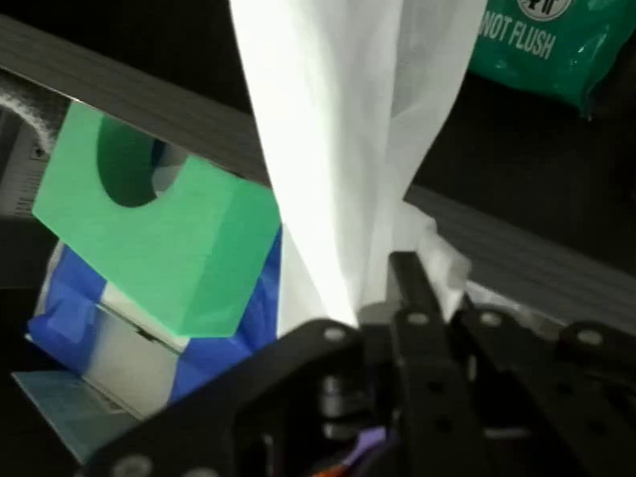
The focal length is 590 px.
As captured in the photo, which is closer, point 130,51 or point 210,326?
point 210,326

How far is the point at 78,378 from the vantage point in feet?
1.335

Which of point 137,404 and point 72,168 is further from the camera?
point 137,404

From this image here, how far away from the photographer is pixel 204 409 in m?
0.096

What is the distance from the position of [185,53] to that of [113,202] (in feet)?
1.329

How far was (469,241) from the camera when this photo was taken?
0.214m

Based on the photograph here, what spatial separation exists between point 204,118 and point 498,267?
136 millimetres

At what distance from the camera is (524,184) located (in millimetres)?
506

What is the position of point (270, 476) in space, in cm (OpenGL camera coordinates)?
(-0.8, -4.1, -10.1)

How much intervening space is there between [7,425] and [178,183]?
0.425 meters

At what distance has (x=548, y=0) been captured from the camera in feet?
0.994

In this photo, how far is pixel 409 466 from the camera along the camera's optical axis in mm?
77

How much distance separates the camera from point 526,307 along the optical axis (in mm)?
210

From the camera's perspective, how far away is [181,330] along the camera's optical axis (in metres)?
0.256

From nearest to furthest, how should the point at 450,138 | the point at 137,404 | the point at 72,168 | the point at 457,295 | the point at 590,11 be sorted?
the point at 457,295, the point at 590,11, the point at 72,168, the point at 137,404, the point at 450,138

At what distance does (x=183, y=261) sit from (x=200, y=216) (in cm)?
2.1

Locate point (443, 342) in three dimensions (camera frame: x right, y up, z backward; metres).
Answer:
(0.025, -0.021, -0.117)

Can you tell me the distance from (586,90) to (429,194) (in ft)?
0.520

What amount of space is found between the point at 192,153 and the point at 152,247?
0.050 metres

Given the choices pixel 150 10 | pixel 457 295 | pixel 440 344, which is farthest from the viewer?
pixel 150 10

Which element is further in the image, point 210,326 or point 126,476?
point 210,326

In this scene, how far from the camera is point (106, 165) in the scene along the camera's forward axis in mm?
312

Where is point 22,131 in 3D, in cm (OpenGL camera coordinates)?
(-27.5, 10.0, -54.3)
